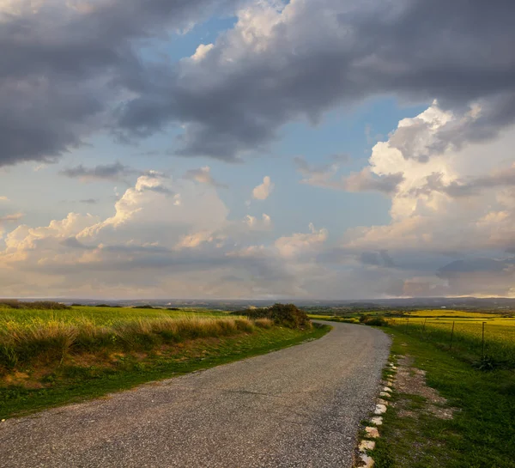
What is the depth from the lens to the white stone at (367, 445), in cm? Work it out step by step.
Opposite edges: (358, 445), (375, 445)
Actual size parallel to the image plane ≈ 32.7 cm
Apparent size = 375 - 358 = 17 px
Focal length ≈ 340 px
Depth = focal length * actual size / apparent size = 340 * 32.7 / 17 = 654.0 cm
